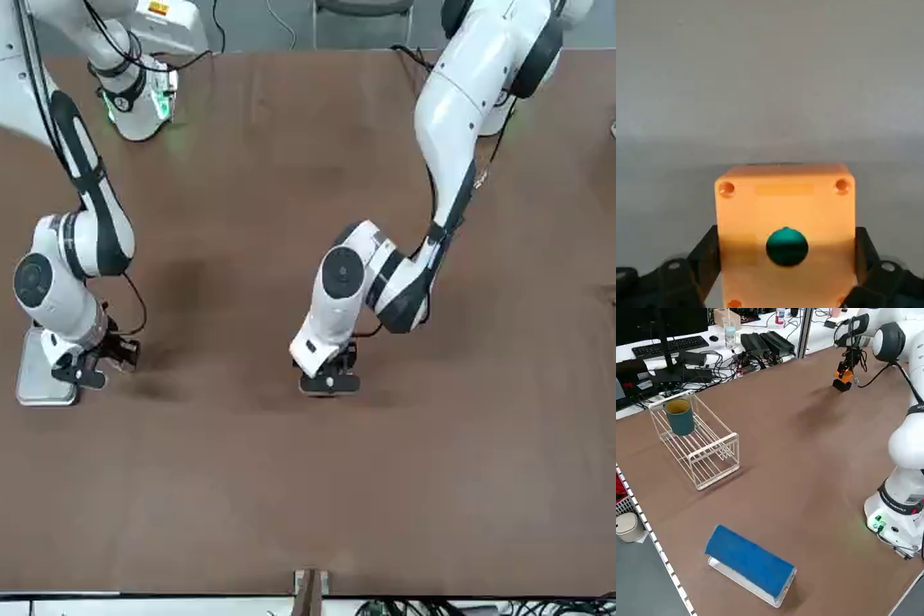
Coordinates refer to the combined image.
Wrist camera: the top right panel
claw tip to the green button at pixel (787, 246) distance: 1.9 centimetres.
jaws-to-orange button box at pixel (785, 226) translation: Left: 0.1 centimetres / up: 1.4 centimetres / back: 2.1 centimetres.
